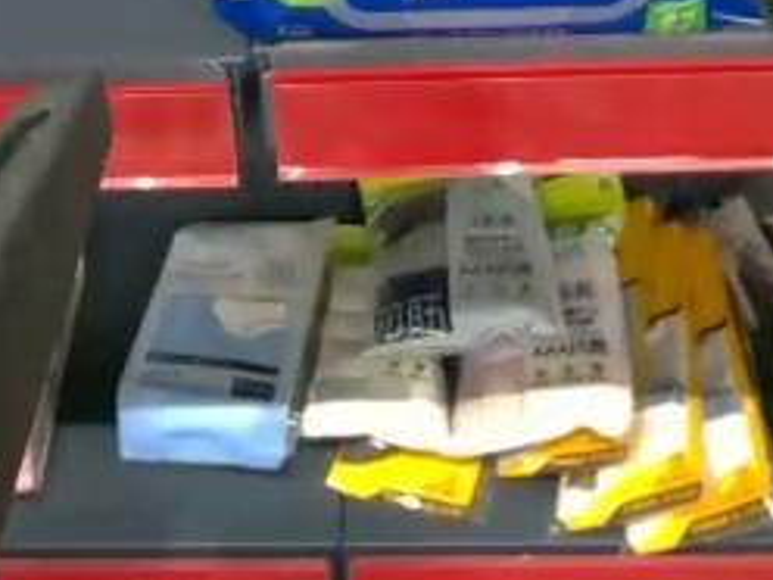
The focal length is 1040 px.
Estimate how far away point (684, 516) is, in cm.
63.1
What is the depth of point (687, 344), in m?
0.699
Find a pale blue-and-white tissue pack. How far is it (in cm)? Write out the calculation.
Pixel: (219, 347)
Opposite edges: (198, 463), (241, 227)
Size in pixels = sqrt((241 - 198)^2 + (463 - 227)^2) = 240 px
Actual size: about 17.9 cm
Depth = focal length * actual size / size in pixels = 1040 * 17.9 / 240 = 77.6 cm
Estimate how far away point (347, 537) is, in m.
0.672
